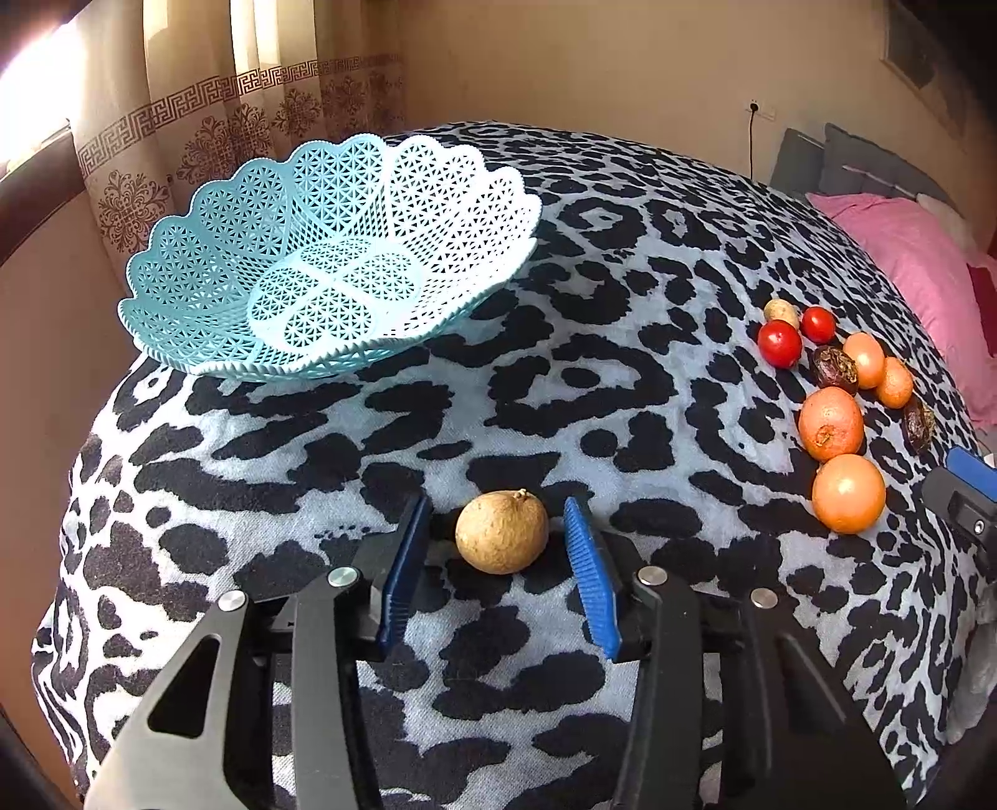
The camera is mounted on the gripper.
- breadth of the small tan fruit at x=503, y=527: 2.8 cm
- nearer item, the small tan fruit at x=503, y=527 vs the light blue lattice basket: The small tan fruit
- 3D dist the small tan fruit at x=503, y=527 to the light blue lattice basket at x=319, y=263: 19.0 cm
